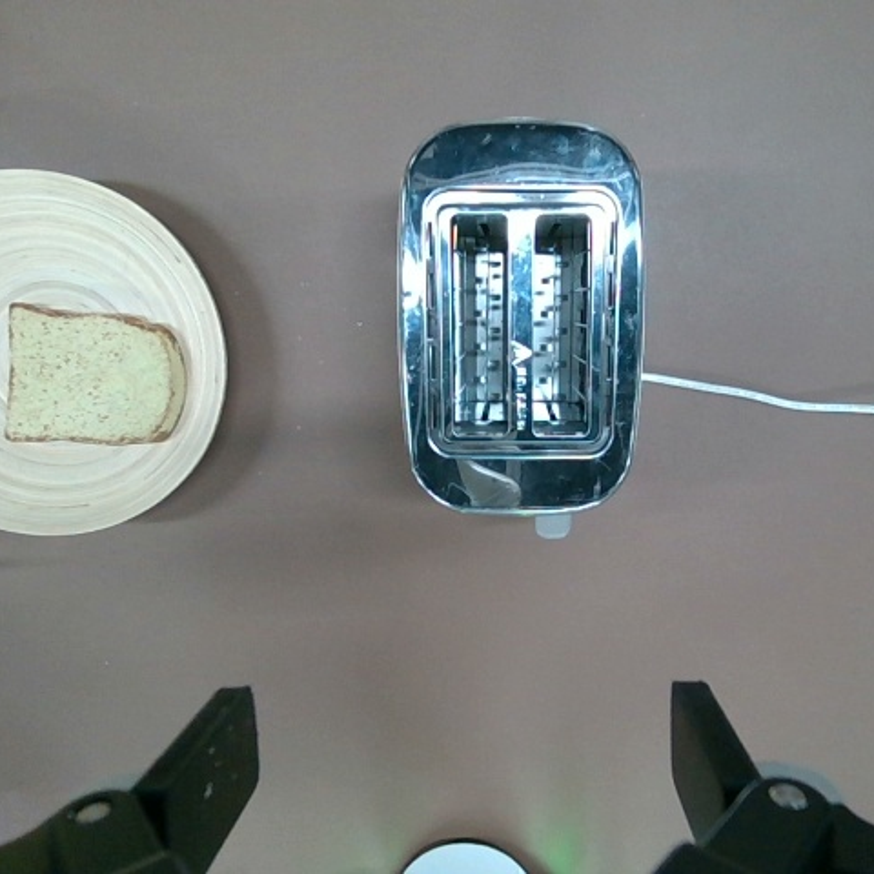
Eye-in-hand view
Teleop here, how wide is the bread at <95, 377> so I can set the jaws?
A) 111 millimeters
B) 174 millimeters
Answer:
A) 111 millimeters
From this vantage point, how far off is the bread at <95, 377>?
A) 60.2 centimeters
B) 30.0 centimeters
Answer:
A) 60.2 centimeters
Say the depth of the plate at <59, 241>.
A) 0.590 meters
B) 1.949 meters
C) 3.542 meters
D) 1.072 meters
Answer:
A) 0.590 meters
